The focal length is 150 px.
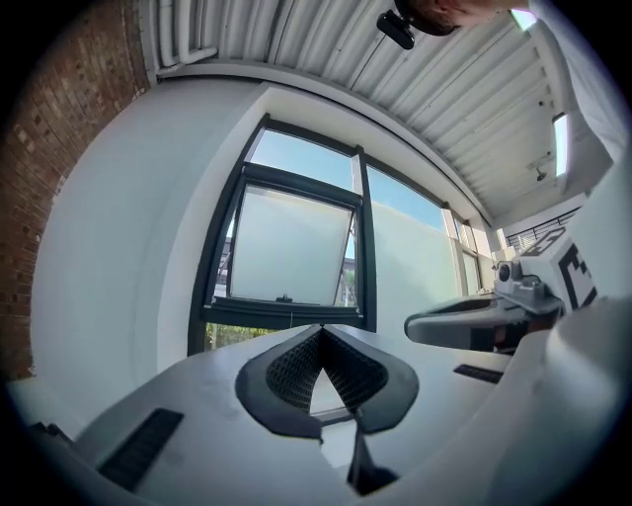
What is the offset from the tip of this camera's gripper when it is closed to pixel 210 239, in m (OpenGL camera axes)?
(-0.538, 0.115, -0.526)

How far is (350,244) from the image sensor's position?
1124 millimetres

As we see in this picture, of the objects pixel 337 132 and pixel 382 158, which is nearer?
pixel 337 132

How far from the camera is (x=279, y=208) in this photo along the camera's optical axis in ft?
3.280

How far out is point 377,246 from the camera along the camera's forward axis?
112.8 cm

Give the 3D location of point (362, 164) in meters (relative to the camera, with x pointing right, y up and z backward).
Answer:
(0.393, 0.795, -1.210)

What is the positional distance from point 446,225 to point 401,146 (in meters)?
1.384

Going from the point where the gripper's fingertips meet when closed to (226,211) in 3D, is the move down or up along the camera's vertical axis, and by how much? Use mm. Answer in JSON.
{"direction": "up", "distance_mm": 272}

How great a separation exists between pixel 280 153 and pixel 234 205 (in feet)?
2.219

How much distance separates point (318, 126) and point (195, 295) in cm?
157.4

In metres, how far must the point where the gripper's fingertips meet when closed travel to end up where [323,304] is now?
1.114

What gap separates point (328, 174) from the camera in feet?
3.934

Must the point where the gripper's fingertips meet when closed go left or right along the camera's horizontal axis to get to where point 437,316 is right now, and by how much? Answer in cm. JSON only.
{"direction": "right", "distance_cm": 9.2}

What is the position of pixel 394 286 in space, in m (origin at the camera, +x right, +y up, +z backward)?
(0.592, -0.267, -1.091)

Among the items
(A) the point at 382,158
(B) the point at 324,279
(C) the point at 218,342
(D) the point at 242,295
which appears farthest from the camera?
(A) the point at 382,158

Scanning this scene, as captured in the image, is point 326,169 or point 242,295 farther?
point 326,169

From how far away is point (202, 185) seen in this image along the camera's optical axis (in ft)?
1.554

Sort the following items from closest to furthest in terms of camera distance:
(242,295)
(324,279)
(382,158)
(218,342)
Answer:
(218,342) < (242,295) < (324,279) < (382,158)

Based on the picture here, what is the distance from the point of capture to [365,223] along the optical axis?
1.011 metres

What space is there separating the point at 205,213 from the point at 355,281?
909mm

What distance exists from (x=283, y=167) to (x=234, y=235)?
64.9cm

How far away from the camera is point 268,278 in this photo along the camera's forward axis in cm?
101.8

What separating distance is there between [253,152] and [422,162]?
1.712 metres

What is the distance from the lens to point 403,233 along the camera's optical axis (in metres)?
1.298

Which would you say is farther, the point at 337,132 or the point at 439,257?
the point at 439,257

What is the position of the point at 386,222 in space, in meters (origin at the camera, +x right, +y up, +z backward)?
(0.595, 0.261, -1.245)

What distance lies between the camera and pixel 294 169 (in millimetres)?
1100
